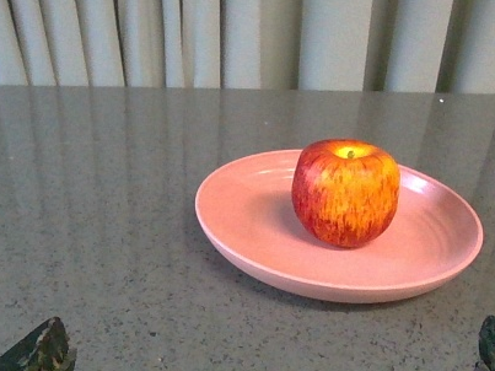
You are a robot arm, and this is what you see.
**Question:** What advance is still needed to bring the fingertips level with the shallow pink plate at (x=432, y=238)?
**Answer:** Around 21.1 centimeters.

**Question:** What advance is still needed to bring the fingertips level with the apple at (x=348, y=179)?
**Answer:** Around 19.7 centimeters.

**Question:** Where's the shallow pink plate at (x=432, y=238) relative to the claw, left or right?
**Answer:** Right.

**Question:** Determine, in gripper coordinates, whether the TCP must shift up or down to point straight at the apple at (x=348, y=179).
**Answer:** Down.

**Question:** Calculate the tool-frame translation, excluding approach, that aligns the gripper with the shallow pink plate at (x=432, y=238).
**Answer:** 13.9 centimeters to the right and 11.2 centimeters down.

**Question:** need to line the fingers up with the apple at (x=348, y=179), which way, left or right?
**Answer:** Right.

